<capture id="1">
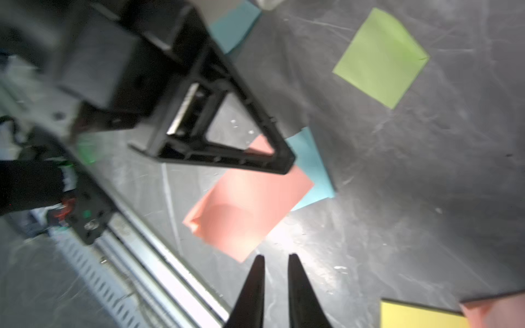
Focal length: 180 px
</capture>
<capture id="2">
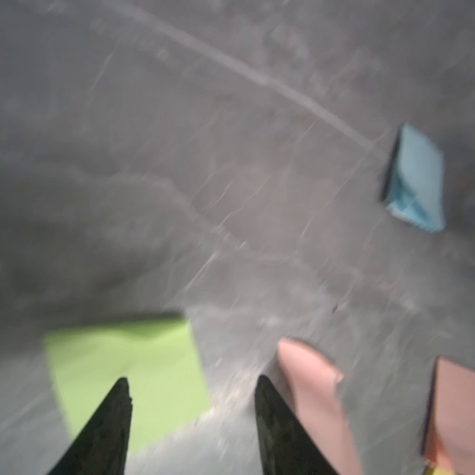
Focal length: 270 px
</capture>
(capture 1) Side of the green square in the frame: right.
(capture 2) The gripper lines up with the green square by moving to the left.
